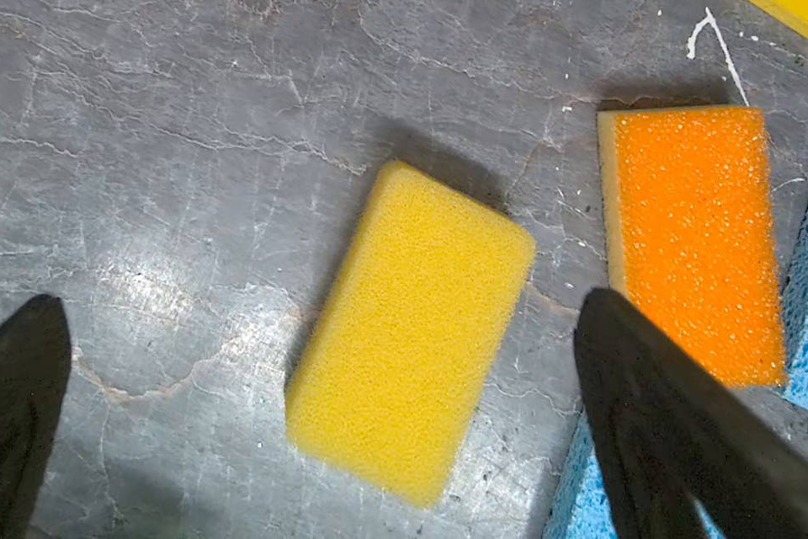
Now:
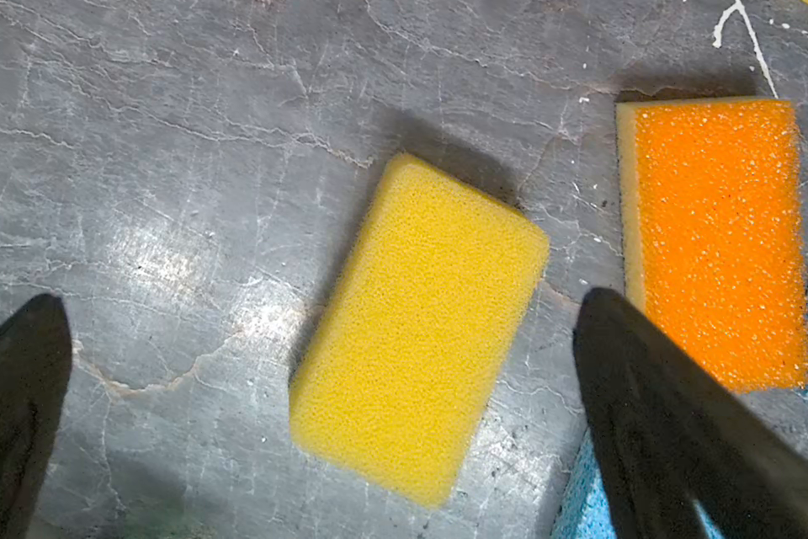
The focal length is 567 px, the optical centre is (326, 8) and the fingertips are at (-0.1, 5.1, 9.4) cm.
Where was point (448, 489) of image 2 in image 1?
[441, 492]
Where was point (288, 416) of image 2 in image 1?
[284, 421]
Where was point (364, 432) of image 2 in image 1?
[360, 433]
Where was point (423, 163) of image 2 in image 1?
[414, 170]
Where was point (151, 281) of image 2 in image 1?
[150, 287]
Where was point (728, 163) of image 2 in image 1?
[703, 168]
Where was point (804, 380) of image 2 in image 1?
[781, 378]
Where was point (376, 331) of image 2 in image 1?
[370, 332]
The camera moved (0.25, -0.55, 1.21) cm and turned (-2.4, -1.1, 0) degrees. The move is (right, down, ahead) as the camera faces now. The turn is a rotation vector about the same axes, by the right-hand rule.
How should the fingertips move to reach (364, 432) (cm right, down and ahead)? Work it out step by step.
In image 1: (360, 433)
Lens distortion: small
Without the rotation = (360, 433) rotated by (2.4, 1.1, 0) degrees = (370, 398)
Shift in y = 398 − 432 = -34 px
Pixels from centre = 398 − 8 = 390 px
Depth = (focal length × move down − pixels from centre × move ahead) / shift = (567 × (-0.55) − 390 × 1.21) / (-34) = (-311.85 − 471.9) / (-34) = -783.75 / (-34) = 23.1 cm
Right of the camera ≈ 1.6 cm
Down from the camera ≈ 16.2 cm
Offset = (right, down, depth) − fingertips = (1.6, 16.2, 23.1) − (-0.1, 5.1, 9.4) = (1.7, 11.1, 13.7) cm
Is that point where the fingertips would close? no
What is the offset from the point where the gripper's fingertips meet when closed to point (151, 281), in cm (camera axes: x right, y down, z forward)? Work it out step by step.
In image 1: (150, 287)
Lens distortion: small
Without the rotation = (150, 287) rotated by (2.4, 1.1, 0) degrees = (165, 257)
Shift in y = 257 − 281 = -24 px
Pixels from centre = 257 − 8 = 249 px
Depth = (focal length × move down − pixels from centre × move ahead) / shift = (567 × (-0.55) − 249 × 1.21) / (-24) = (-311.85 − 301.29) / (-24) = -613.14 / (-24) = 25.5 cm
Right of the camera ≈ -7.9 cm
Down from the camera ≈ 11.5 cm
Offset = (right, down, depth) − fingertips = (-7.9, 11.5, 25.5) − (-0.1, 5.1, 9.4) = (-7.8, 6.4, 16.1) cm
Is that point where the fingertips would close? no
